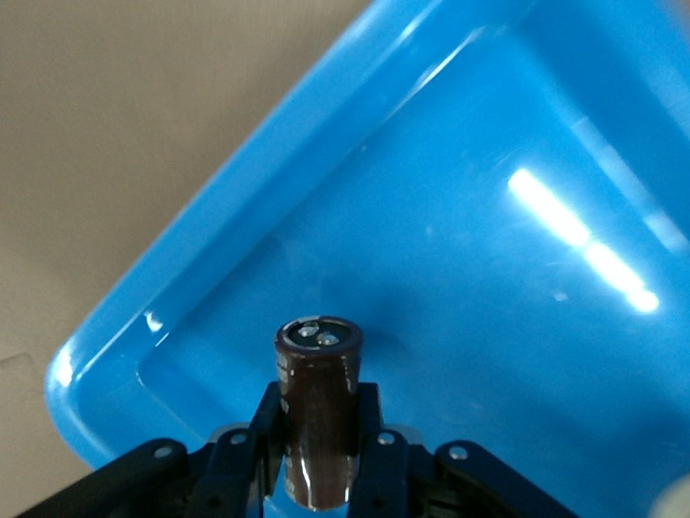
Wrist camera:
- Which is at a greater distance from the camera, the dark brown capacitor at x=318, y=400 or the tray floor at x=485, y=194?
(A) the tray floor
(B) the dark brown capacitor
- (A) the tray floor
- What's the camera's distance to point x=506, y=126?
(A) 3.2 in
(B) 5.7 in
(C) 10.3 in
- (B) 5.7 in
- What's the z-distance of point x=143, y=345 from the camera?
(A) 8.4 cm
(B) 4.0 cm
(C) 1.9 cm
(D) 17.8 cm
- (D) 17.8 cm
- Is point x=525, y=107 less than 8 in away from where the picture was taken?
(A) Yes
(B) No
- (A) Yes
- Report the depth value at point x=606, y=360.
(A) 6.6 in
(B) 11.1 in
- (A) 6.6 in
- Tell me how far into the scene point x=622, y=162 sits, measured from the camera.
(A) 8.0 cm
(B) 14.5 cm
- (B) 14.5 cm
